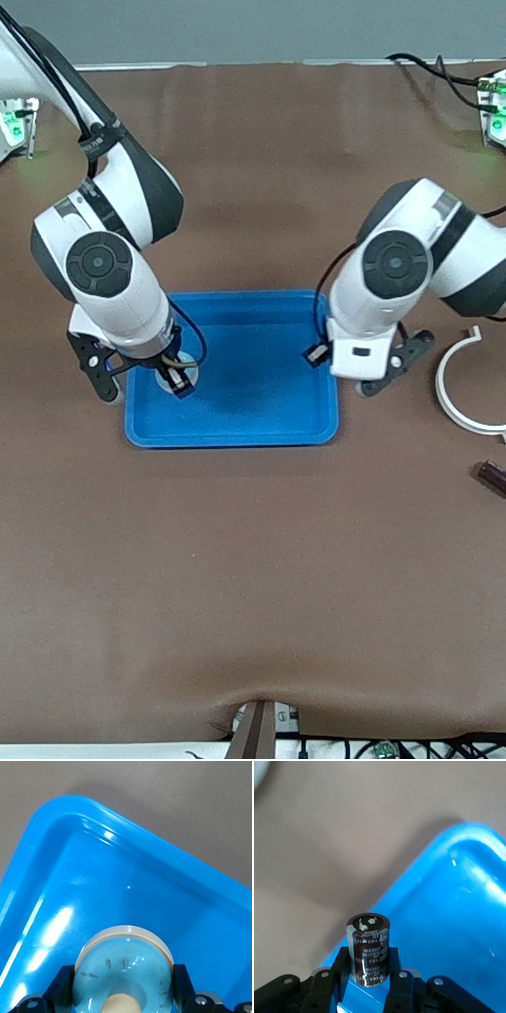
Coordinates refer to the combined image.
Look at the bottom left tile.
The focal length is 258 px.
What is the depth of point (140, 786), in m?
0.20
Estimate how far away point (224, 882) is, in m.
0.19
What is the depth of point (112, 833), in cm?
18.4
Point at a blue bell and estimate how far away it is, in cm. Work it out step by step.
Pixel: (121, 987)
Edge pixels: (73, 982), (172, 982)
Size in pixels = 172 - 73 = 99 px
Actual size ≈ 5.4 cm
Distance from the camera = focal length · actual size / size in pixels = 258 · 5.4 / 99 = 14.1 cm
